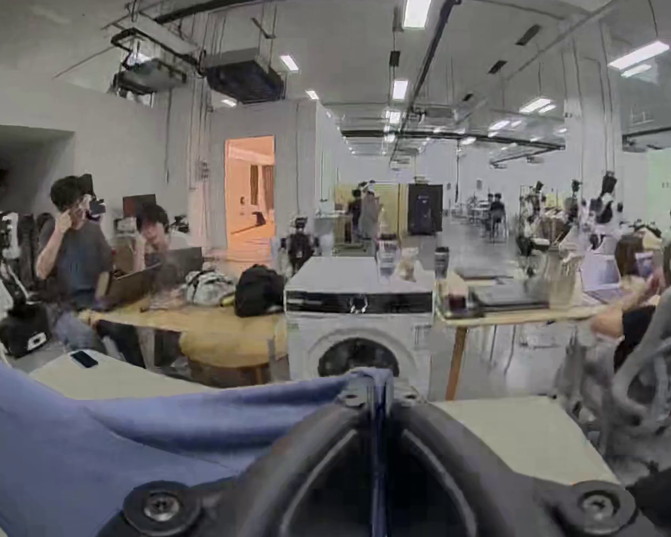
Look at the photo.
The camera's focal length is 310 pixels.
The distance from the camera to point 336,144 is 733 centimeters.
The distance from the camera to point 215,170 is 591 centimeters.
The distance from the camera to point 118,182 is 441 centimeters.
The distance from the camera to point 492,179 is 735 centimeters.
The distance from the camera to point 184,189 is 553 centimeters.
